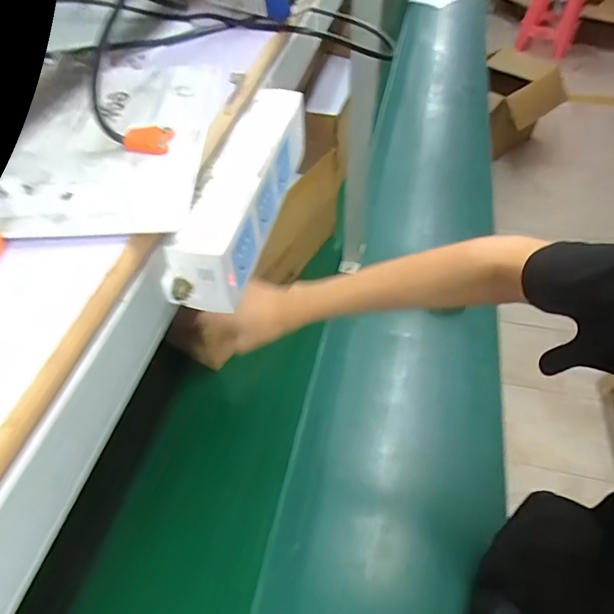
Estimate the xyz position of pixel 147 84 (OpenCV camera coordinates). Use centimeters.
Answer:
(-10.3, -14.3, 28.4)

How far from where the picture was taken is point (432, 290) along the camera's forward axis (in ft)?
1.493

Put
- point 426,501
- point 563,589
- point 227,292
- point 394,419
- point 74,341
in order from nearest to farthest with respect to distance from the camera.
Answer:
point 74,341
point 227,292
point 563,589
point 426,501
point 394,419

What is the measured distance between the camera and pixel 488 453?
2.460 ft

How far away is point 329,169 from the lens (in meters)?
0.874

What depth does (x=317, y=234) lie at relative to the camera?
3.132 feet

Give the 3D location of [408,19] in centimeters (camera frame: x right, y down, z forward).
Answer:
(48.3, -136.2, 209.7)

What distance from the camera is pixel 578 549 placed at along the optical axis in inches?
16.23

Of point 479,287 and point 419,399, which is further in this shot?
point 419,399

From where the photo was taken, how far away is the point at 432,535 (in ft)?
2.270

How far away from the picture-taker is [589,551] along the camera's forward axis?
15.57 inches

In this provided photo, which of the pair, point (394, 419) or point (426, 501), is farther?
point (394, 419)

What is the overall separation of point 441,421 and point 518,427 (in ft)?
2.703

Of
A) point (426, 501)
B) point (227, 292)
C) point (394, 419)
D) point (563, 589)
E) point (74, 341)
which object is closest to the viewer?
point (74, 341)

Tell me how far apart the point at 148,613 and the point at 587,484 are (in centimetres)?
125.2

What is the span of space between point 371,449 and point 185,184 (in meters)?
0.641

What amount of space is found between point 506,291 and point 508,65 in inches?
101.57

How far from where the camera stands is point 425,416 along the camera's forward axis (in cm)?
80.0

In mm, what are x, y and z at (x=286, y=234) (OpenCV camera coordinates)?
(-43, -152, 928)

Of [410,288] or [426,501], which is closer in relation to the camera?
[410,288]

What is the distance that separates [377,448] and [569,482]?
93.9 cm

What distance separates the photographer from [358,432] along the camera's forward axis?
0.777 m

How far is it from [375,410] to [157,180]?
2.183 feet
